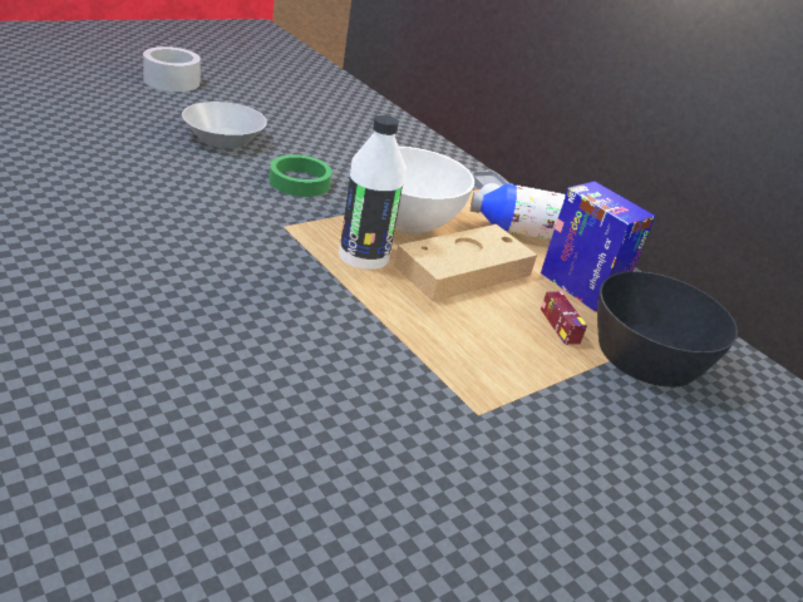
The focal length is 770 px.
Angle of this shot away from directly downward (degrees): 56
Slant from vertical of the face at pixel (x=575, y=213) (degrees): 0
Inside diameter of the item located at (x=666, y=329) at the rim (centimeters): 16.0
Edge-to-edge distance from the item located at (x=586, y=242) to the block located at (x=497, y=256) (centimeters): 1.6
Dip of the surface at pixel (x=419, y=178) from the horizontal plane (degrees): 62
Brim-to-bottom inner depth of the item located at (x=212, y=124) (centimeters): 3.3
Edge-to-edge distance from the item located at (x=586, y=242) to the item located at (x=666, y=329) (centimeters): 1.0
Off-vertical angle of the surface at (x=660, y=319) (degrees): 21
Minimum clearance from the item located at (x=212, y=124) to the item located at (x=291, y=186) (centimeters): 6.9
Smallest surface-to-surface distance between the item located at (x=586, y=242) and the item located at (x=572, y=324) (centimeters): 4.7
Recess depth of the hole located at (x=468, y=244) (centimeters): 0.7
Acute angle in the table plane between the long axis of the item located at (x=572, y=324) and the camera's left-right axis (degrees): 75
